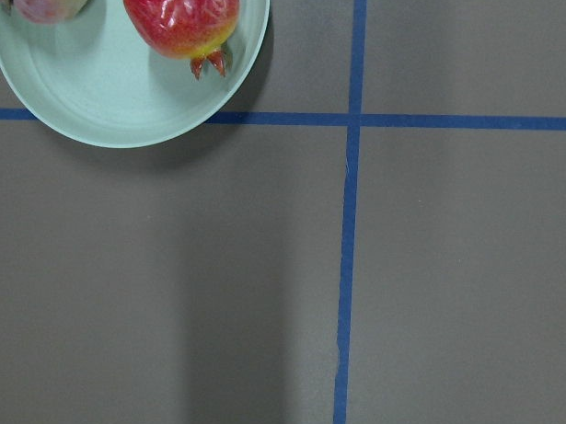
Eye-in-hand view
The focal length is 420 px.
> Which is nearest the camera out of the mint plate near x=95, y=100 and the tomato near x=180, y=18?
the tomato
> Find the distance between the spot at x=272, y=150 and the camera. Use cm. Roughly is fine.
~35 centimeters
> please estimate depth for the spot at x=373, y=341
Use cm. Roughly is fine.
~34 centimeters
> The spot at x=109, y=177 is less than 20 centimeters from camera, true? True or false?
false
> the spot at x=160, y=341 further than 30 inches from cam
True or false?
false
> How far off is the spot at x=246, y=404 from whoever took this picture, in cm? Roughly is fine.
~36 centimeters
